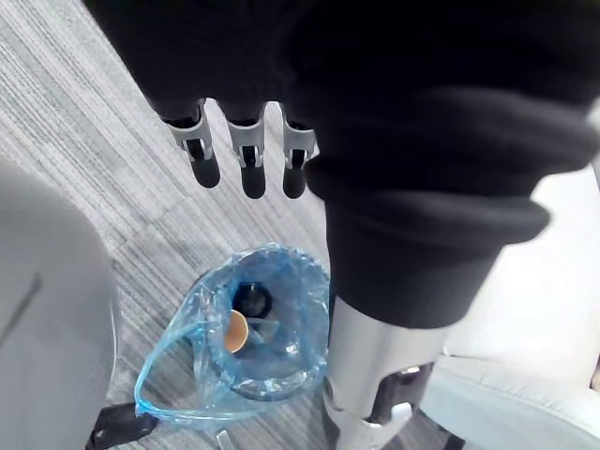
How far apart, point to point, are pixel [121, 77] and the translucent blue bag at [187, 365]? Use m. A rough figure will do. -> roughly 0.58 m
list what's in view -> Robot arm and fingers, a lined bin with some trash in it, carpet, and pale surfaces at the sides.
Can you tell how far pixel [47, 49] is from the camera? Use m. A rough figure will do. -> roughly 0.49 m
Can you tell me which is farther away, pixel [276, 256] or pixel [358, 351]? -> pixel [276, 256]
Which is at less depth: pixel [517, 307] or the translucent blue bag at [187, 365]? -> pixel [517, 307]
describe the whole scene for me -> The camera looks down past a black-sleeved robot arm with a silver section and three dark fingertips. Below it is a bin lined with a thin plastic bag, holding a few discarded items, on a striped carpet. Pale, smooth surfaces fill parts of the left and right sides.
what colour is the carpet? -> The carpet is grey with lighter streaks.
